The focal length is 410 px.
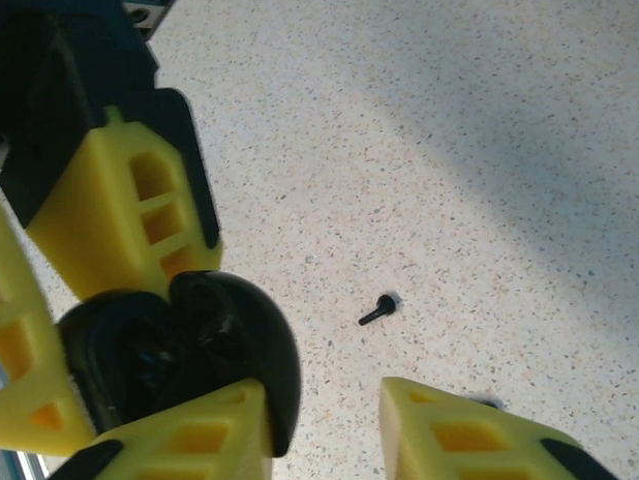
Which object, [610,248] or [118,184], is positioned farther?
[610,248]

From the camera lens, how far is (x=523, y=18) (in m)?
0.38

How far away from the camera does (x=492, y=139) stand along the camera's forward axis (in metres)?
0.35

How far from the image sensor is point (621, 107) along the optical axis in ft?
1.11

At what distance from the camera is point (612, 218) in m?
0.31

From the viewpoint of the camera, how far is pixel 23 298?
0.246 ft

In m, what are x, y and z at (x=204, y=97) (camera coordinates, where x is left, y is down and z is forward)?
(0.119, -0.147, 0.420)

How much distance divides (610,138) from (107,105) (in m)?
0.38

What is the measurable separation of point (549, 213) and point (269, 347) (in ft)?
1.02

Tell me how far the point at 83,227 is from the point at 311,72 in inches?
13.69

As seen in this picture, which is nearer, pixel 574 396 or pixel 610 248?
pixel 574 396

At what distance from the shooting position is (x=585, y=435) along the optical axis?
0.899 feet

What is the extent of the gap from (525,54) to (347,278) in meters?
0.26

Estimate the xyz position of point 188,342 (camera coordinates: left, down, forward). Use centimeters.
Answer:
(3.0, 2.4, 9.3)

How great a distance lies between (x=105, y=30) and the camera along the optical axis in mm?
94

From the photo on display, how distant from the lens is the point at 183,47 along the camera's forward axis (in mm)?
447

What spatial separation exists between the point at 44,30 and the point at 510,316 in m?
0.32

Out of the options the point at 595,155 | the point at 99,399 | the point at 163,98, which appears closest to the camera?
the point at 99,399

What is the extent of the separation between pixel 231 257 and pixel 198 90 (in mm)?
189

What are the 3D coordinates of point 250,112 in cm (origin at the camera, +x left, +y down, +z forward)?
(6.8, -12.7, 40.4)

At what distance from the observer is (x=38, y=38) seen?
3.45 inches

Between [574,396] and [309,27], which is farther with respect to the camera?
[309,27]

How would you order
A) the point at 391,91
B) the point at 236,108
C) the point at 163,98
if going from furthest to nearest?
the point at 236,108 > the point at 391,91 > the point at 163,98
